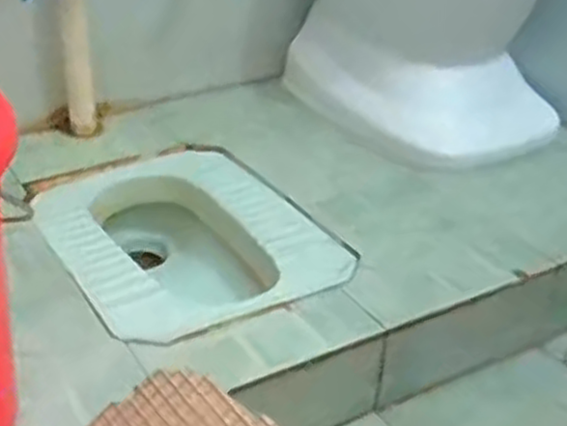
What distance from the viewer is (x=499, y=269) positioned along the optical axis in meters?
1.068

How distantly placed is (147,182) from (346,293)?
0.449 m

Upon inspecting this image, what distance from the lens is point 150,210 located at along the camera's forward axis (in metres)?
1.299

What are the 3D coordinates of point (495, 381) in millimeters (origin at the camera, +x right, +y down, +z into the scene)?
(276, 223, 1049)

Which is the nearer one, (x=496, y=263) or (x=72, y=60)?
(x=496, y=263)

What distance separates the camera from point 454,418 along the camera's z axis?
0.994 metres

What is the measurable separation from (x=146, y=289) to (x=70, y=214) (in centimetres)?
24.1

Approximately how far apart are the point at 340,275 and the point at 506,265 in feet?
0.724

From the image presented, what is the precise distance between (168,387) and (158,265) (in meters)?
0.644

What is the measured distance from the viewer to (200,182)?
4.125 feet

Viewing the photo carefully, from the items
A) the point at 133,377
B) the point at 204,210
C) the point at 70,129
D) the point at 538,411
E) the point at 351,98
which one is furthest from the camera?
the point at 351,98

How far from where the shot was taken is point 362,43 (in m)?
1.506

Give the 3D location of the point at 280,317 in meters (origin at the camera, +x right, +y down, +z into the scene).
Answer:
(-0.004, 0.130, 0.956)

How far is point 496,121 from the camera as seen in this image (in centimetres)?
143.5

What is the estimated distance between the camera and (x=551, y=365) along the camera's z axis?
1.105 m

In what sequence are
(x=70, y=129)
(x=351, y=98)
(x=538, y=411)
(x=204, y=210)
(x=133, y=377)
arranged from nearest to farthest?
1. (x=133, y=377)
2. (x=538, y=411)
3. (x=204, y=210)
4. (x=70, y=129)
5. (x=351, y=98)

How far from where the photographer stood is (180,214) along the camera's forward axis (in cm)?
126.1

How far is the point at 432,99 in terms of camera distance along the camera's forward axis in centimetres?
147.7

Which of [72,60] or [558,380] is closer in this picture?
[558,380]

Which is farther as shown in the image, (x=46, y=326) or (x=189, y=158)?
(x=189, y=158)

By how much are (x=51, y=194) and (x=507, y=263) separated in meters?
0.709

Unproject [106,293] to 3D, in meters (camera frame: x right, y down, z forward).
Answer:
(-0.248, 0.113, 1.058)

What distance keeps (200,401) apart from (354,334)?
298 millimetres
